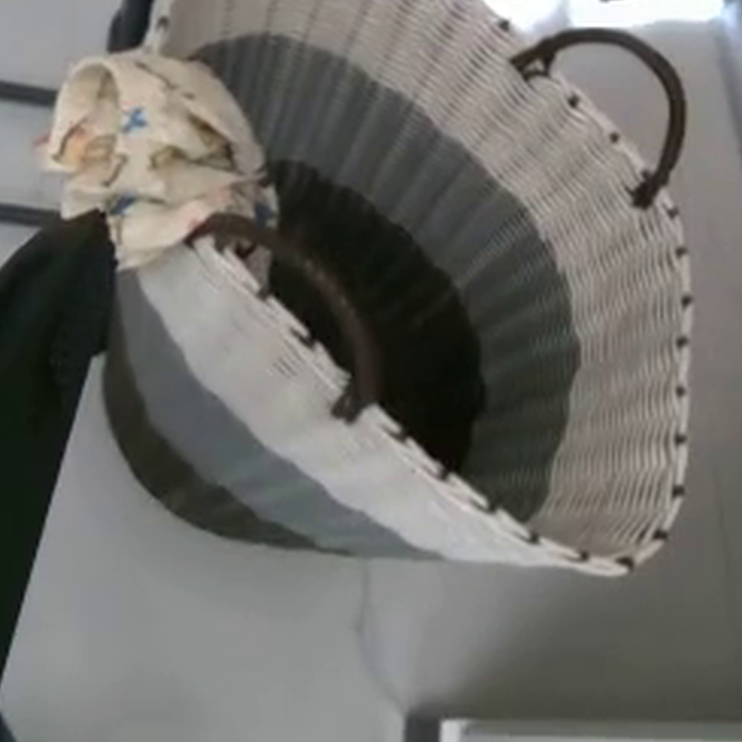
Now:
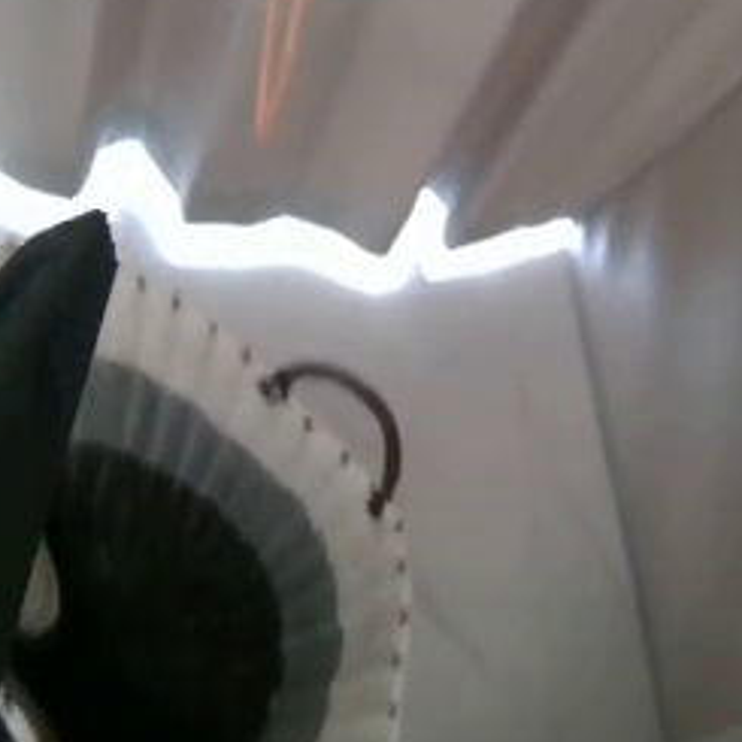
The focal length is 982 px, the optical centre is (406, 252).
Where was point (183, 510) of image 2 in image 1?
[367, 241]
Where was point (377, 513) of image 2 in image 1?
[645, 201]
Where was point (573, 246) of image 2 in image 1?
[727, 17]
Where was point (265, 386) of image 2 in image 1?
[521, 61]
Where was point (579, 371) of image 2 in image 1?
[731, 148]
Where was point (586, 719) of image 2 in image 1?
out of view
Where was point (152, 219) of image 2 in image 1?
out of view
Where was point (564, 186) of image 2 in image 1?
out of view
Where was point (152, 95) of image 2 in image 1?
out of view
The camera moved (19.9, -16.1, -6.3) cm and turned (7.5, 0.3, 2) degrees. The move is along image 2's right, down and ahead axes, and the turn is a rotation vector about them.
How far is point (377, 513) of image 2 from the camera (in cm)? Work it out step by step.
Match in image 1: (645, 201)
Lens distortion: small
Corrected for the turn = (645, 201) rotated by (-7.5, -0.3, -2) degrees = (640, 321)
Parallax in x = 640 − 377 = 263 px
Pixels from centre = 640 − 406 = 234 px
Depth = (focal length × move right − pixels from centre × move ahead) / parallax = (982 × 19.9 − 234 × (-6.3)) / 263 = (19541.8 − (-1474.2)) / 263 = 21016 / 263 = 79.9 cm
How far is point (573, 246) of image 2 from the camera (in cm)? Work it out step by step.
Match in image 1: (727, 17)
Lens distortion: small
Corrected for the turn = (727, 17) rotated by (-7.5, -0.3, -2) degrees = (708, 139)
Parallax in x = 708 − 573 = 135 px
Pixels from centre = 708 − 406 = 302 px
Depth = (focal length × move right − pixels from centre × move ahead) / parallax = (982 × 19.9 − 302 × (-6.3)) / 135 = (19541.8 − (-1902.6)) / 135 = 21444.4 / 135 = 158.8 cm
